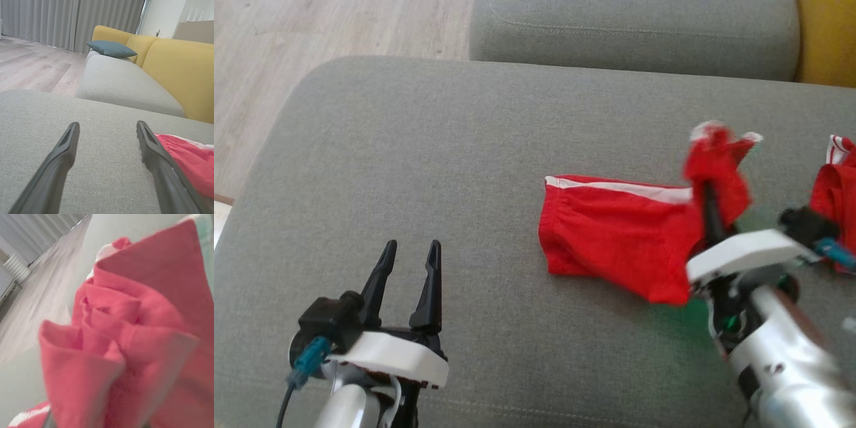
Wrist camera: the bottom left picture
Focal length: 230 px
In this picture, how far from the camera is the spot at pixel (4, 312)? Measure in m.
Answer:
2.920 m.
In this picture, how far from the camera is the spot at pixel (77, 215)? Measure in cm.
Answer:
363.8 cm.
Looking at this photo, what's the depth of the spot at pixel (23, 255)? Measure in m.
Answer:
4.132 m.
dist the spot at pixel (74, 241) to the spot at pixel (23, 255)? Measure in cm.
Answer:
165.2 cm.
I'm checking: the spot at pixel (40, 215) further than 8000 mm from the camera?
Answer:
No.
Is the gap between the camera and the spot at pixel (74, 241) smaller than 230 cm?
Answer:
No.
